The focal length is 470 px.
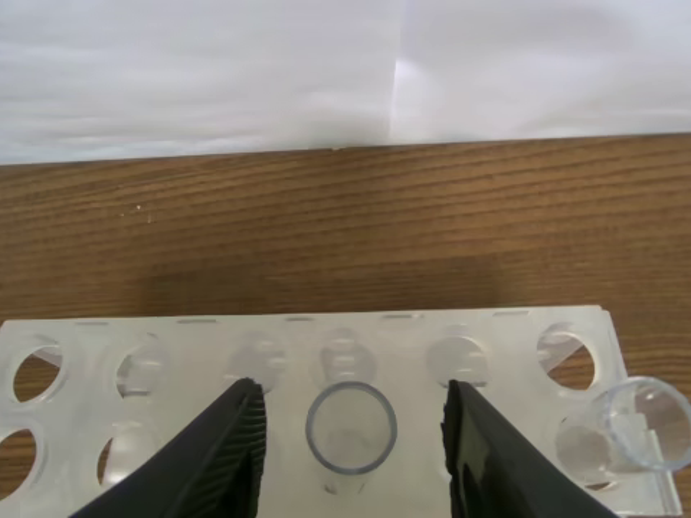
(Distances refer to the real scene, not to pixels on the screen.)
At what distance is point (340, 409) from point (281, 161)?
0.187m

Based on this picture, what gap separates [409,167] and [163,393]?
19.4 centimetres

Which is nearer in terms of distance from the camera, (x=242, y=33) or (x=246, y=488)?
(x=246, y=488)

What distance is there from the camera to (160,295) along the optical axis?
0.246 meters

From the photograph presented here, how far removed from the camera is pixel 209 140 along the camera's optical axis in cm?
28.0

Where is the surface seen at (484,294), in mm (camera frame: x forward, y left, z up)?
(237, -70, -18)

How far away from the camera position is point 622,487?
0.112 metres

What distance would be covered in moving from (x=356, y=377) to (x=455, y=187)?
168mm

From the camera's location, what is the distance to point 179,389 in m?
0.129

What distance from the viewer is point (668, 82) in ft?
0.818

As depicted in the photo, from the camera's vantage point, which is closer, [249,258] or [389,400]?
[389,400]

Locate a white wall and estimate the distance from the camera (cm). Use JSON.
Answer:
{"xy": [354, 65], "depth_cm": 23.5}

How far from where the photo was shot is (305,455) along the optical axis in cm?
12.4

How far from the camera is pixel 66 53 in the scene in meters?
0.227

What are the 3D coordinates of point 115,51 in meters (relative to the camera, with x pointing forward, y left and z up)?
(0.227, 0.110, 0.100)

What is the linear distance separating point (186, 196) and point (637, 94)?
0.848ft

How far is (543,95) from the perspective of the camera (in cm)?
25.4

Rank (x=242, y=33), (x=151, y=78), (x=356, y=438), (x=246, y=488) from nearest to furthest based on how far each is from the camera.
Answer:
1. (x=246, y=488)
2. (x=356, y=438)
3. (x=242, y=33)
4. (x=151, y=78)

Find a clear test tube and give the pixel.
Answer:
(351, 428)

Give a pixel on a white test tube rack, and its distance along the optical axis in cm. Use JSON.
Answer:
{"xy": [297, 410], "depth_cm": 12.8}
